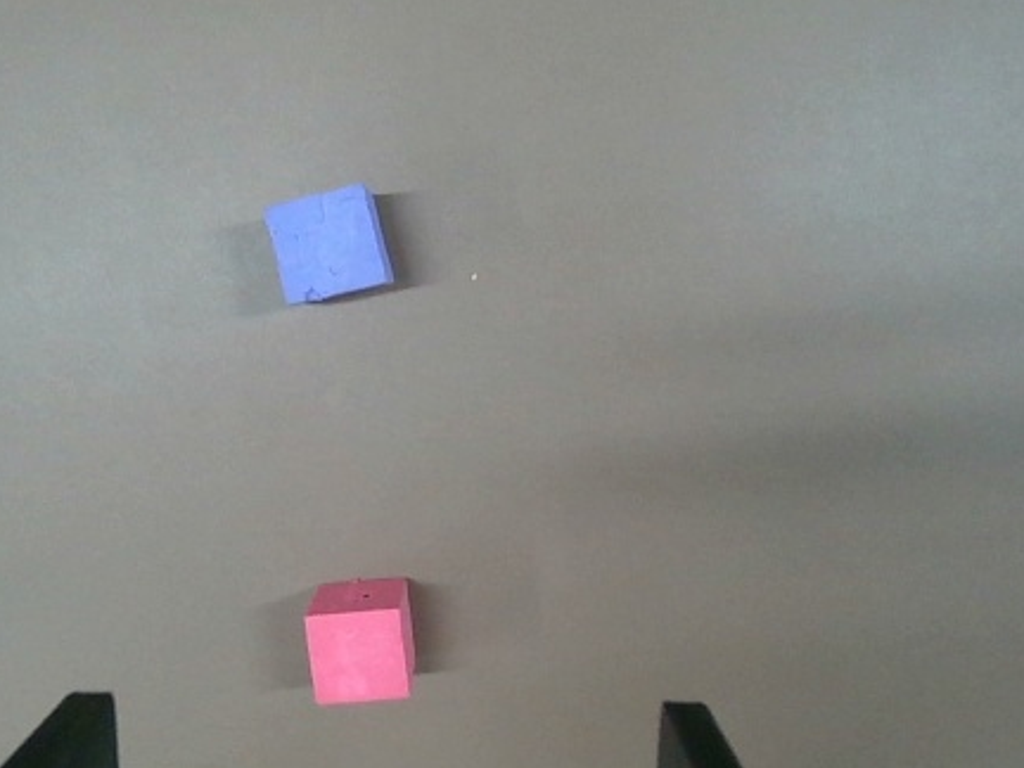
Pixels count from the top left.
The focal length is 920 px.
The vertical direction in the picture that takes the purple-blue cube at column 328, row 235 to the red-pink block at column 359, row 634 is down.
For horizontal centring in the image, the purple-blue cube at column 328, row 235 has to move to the right.
